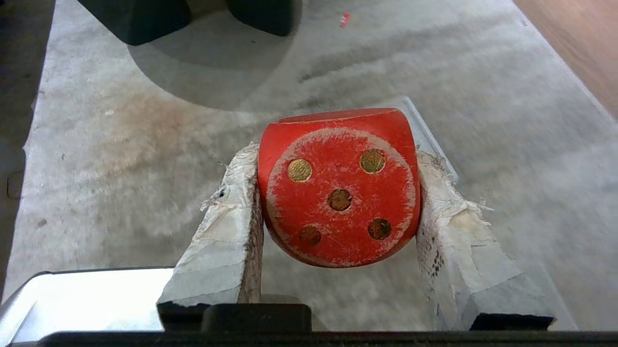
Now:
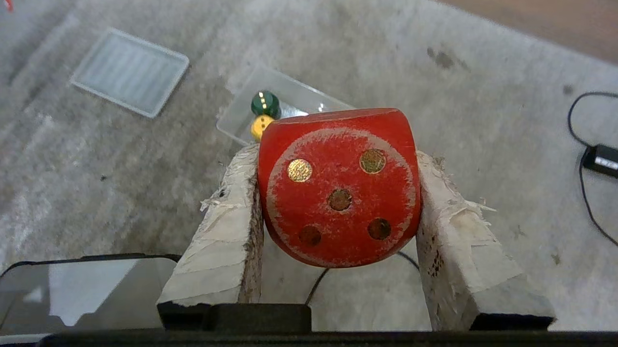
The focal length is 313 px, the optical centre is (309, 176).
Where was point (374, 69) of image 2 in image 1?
[513, 179]
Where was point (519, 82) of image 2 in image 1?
out of view
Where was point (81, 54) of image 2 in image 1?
[236, 76]
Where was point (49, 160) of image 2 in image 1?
[179, 161]
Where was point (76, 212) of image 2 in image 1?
[185, 217]
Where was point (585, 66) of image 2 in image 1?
out of view
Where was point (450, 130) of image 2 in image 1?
[587, 273]
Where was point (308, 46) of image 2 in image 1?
[448, 135]
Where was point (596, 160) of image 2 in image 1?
out of view
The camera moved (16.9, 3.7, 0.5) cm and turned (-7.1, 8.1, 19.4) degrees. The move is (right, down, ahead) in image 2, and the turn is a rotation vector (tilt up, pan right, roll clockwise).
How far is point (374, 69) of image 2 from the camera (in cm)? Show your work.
Same point in image 1: (513, 179)
Lens distortion: small
Corrected for the turn = (513, 179) rotated by (7.1, -8.1, -19.4) degrees = (443, 85)
Disparity in x = 443 - 374 = 69 px
Pixels from centre = 443 - 309 = 134 px
Depth = (focal length * move right - pixels from centre * move ahead) / disparity = (313 * 16.9 - 134 * 0.5) / 69 = (5289.7 - 67) / 69 = 5222.7 / 69 = 75.7 cm
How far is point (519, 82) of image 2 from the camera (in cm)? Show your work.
Same point in image 1: out of view, so can't triangulate
Depth by eye ≈ 71.5 cm
